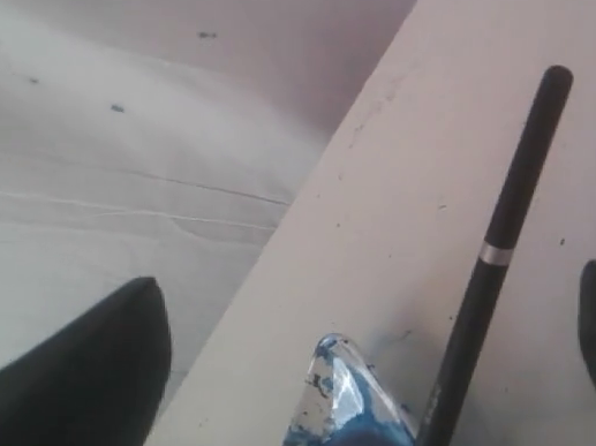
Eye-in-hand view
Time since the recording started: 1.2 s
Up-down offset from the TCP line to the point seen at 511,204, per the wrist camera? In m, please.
up: 0.004

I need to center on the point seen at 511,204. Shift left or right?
right

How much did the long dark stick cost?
Can't tell from the photo

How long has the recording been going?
1.2 s

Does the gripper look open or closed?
It looks open, with a wide gap between the two dark fingers.

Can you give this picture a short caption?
Slim dark stick on a pale surface

